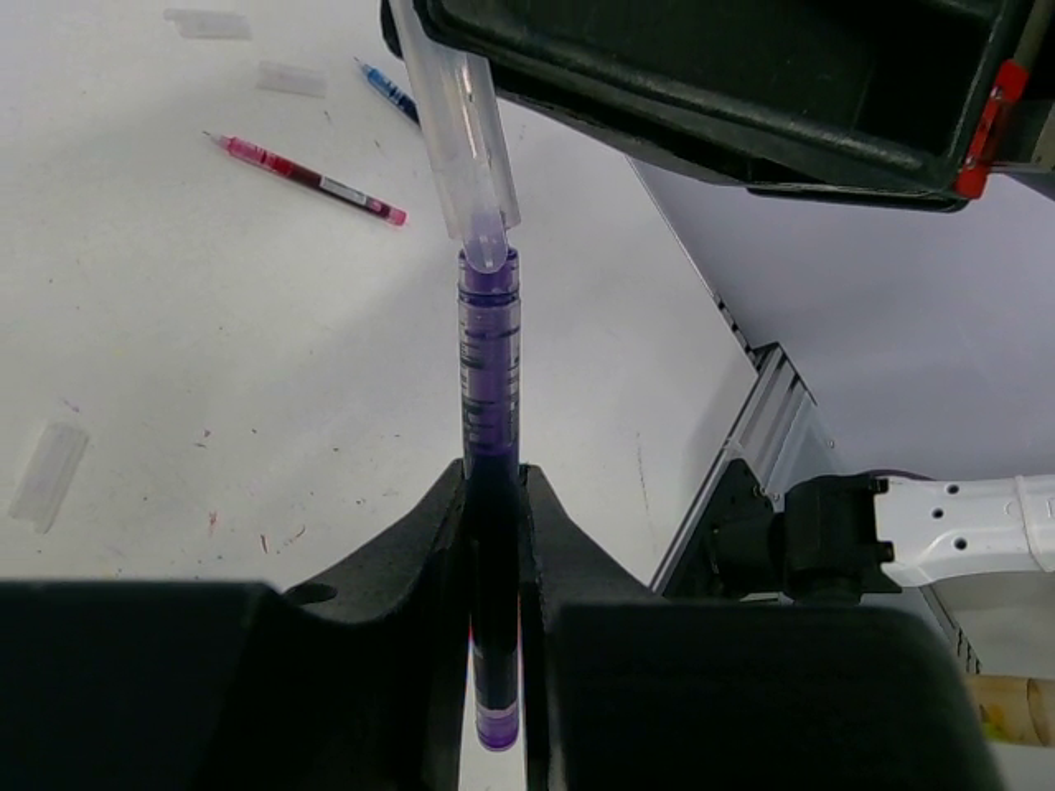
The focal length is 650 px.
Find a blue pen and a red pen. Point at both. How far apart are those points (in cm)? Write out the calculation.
Blue pen: at (375, 78), depth ≈ 43.9 cm
Red pen: at (236, 147), depth ≈ 35.7 cm
Offset in the image plane ≈ 9.8 cm
Depth offset = 43.9 - 35.7 = 8.2 cm
Total distance = sqrt(offset in the image plane^2 + depth offset^2) = sqrt(9.8^2 + 8.2^2) = 12.8 cm
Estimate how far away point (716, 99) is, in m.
0.088
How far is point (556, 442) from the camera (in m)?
0.468
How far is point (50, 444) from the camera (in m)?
0.272
